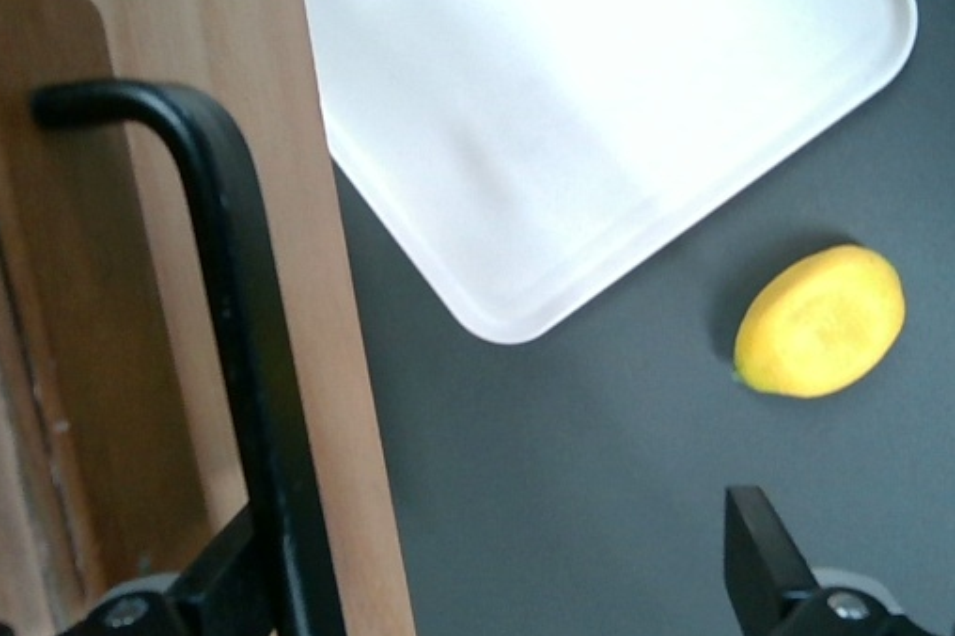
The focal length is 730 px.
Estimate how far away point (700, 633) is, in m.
0.408
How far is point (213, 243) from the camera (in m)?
0.114
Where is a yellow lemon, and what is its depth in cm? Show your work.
Location: (820, 324)
Opposite edges: (756, 390), (886, 259)
Size in the image = sqrt((886 - 756)^2 + (390 - 259)^2) = 185 px
Actual size ≈ 8.5 cm
Depth = focal length * actual size / size in the image = 730 * 8.5 / 185 = 33.5 cm
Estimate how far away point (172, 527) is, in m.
0.140
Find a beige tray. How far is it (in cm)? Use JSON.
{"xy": [561, 25], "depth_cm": 35.9}
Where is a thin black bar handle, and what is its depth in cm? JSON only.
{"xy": [249, 343], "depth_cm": 11.7}
